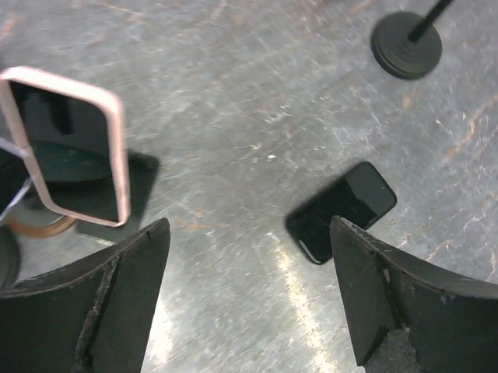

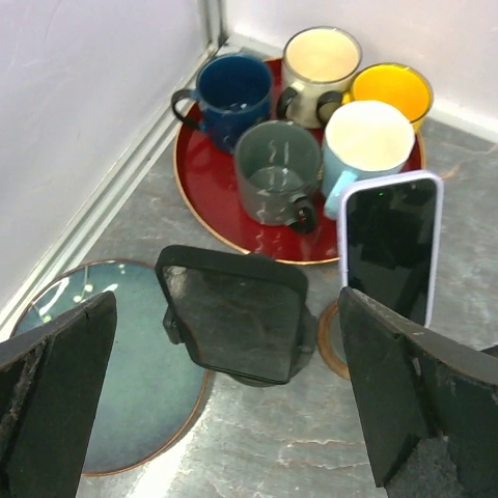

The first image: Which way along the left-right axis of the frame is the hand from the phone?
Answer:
Left.
